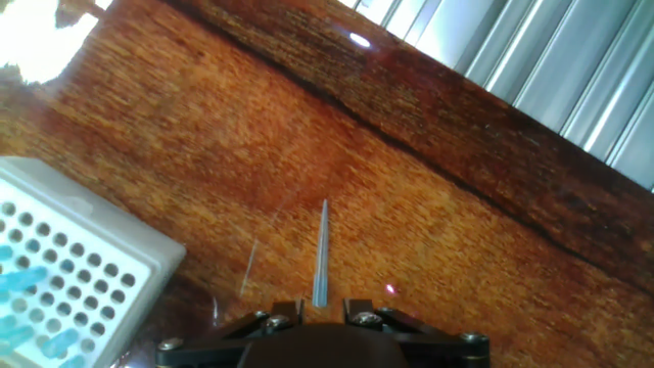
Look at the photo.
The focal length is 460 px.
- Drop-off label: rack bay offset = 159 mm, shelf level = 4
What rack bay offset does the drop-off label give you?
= The rack bay offset is 159 mm.
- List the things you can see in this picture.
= A dark gripper, a slender pointed piece, a white rack with holes, light blue pieces, a brown wooden surface and ridged silvery metal.
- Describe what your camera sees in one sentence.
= A slender, pointed, pale grey piece stands out against a glossy brown wood-grained surface just beyond the dark gripper, with a white rack of holes and light blue pieces at the left and ridged silvery metal at the upper right.
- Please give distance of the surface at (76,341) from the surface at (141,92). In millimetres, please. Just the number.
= 154
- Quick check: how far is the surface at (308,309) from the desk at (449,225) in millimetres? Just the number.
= 111
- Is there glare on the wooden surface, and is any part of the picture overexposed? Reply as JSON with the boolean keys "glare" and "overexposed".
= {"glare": true, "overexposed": true}
